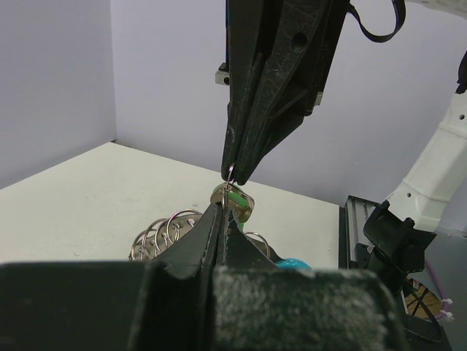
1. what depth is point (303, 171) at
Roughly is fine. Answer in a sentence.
That's 0.79 m.
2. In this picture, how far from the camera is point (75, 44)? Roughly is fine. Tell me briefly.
Estimated at 0.70 m.
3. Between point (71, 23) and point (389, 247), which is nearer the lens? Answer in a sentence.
Point (389, 247) is nearer.
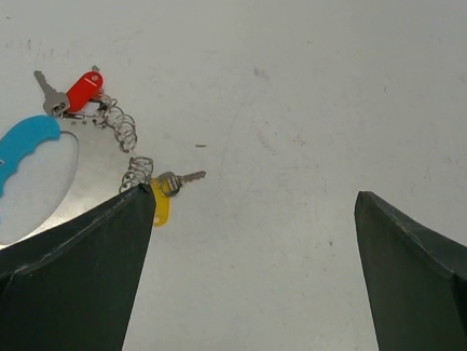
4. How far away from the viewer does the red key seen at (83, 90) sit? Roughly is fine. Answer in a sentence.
It's roughly 0.43 m from the lens.
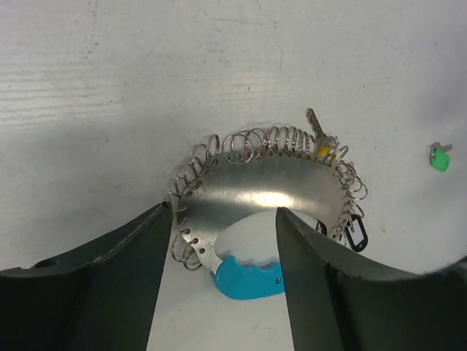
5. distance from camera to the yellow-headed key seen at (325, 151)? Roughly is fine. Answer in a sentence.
The yellow-headed key seen at (325, 151) sits about 0.26 m away.
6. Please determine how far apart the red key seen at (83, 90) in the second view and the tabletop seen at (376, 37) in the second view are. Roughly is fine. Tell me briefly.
Best guess: 0.44 m.
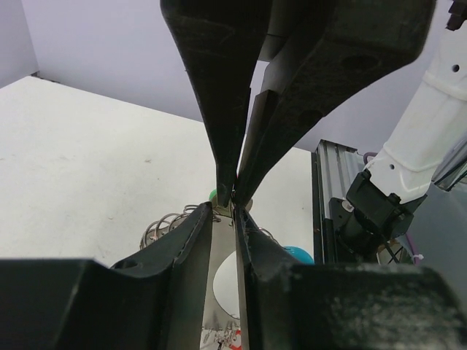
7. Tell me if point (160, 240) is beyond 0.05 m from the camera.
Yes.
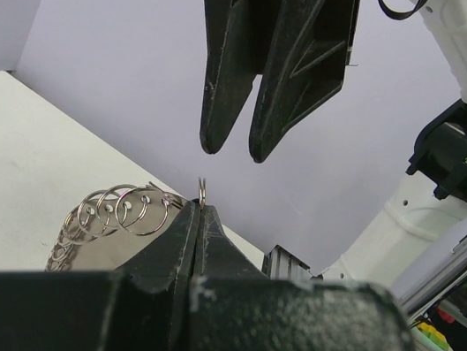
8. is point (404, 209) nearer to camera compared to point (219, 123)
No.
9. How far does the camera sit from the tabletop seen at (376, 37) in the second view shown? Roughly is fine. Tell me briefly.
About 0.62 m.
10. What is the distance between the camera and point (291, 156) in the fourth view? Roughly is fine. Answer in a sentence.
It's 0.64 m away.
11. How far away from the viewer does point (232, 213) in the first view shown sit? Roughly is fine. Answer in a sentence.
It's about 0.13 m away.
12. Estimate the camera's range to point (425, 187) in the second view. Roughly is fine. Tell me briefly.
Maybe 0.57 m.
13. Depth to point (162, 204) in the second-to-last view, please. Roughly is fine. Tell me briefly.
Roughly 0.47 m from the viewpoint.
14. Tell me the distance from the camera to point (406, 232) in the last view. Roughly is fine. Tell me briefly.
Somewhere near 0.40 m.
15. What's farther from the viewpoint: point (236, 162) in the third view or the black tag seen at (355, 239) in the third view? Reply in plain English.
The black tag seen at (355, 239) in the third view, by depth.
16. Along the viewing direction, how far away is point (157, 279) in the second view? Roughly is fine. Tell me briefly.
0.41 m or so.
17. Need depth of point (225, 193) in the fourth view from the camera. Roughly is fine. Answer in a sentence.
Point (225, 193) in the fourth view sits about 0.15 m away.
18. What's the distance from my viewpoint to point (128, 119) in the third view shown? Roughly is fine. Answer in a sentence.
I'd estimate 0.17 m.
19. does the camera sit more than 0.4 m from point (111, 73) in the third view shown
No.
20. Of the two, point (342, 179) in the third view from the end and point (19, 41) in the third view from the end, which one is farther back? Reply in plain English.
Looks like point (342, 179) in the third view from the end.
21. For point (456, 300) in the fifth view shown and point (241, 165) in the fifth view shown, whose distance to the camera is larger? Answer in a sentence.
Point (456, 300) in the fifth view shown is the farther one.
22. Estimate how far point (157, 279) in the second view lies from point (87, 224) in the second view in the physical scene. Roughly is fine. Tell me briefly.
Straight line: 0.31 m.
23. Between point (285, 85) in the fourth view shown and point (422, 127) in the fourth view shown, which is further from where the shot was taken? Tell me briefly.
Point (422, 127) in the fourth view shown, by depth.
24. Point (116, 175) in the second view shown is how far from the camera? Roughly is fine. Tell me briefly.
Around 0.42 m.
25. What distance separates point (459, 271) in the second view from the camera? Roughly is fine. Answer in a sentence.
The depth is 0.08 m.
